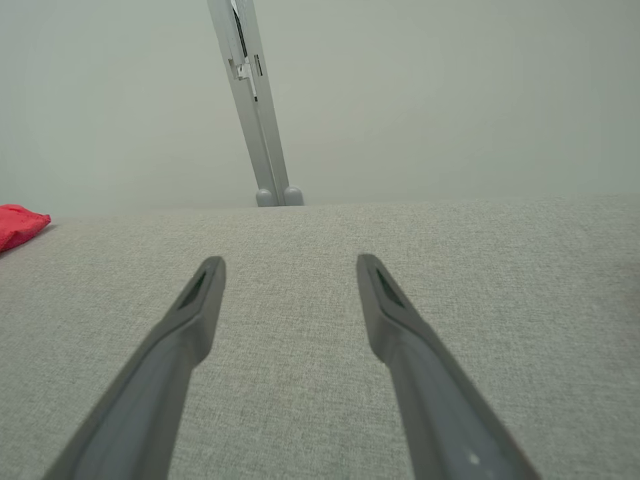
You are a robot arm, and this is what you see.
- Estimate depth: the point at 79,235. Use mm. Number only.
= 391
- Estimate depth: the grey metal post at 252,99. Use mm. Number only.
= 620
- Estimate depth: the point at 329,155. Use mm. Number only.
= 664
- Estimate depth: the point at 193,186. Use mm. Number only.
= 749
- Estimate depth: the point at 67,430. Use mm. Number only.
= 174
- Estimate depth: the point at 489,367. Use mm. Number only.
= 188
